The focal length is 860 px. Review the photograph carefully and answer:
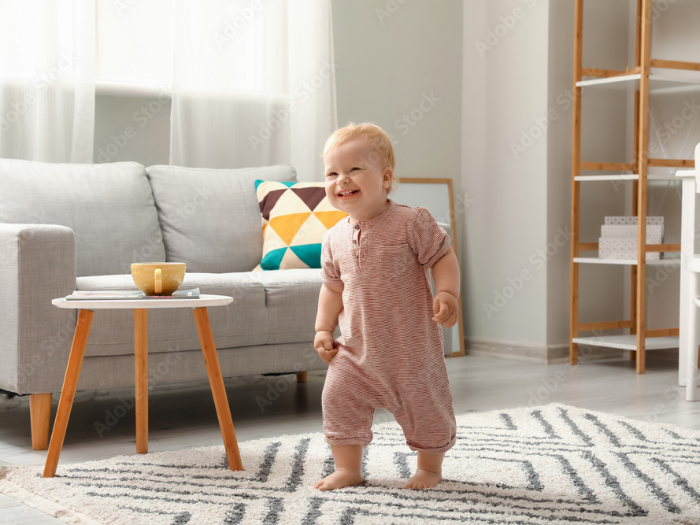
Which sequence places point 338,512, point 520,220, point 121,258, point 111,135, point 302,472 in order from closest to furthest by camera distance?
point 338,512, point 302,472, point 121,258, point 111,135, point 520,220

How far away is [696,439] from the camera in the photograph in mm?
2216

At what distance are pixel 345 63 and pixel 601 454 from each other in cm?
245

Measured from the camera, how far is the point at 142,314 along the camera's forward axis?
6.61 ft

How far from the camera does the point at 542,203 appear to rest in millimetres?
3827

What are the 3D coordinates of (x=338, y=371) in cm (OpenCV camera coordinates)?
(-2, 22, 170)

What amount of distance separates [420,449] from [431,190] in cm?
255

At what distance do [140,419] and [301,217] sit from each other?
108 centimetres

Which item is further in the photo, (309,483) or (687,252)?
(687,252)

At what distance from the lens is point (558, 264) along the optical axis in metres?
3.88

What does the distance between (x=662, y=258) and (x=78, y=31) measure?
258 cm

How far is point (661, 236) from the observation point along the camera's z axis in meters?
3.63

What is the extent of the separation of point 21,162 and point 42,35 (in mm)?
568

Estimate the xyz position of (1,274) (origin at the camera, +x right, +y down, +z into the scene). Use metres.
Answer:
(-0.87, 0.03, 2.13)

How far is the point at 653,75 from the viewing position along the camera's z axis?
359 cm

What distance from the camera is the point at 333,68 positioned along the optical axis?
3757 millimetres

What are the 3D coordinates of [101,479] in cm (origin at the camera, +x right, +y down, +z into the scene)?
(-52, 45, 179)

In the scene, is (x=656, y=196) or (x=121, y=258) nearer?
(x=121, y=258)

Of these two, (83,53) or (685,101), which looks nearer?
(83,53)

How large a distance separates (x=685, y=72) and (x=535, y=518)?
8.88ft

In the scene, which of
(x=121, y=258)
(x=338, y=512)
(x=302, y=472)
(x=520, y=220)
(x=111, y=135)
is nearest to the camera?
(x=338, y=512)

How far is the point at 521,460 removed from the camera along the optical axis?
197 cm

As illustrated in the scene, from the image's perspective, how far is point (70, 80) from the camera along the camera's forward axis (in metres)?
3.13
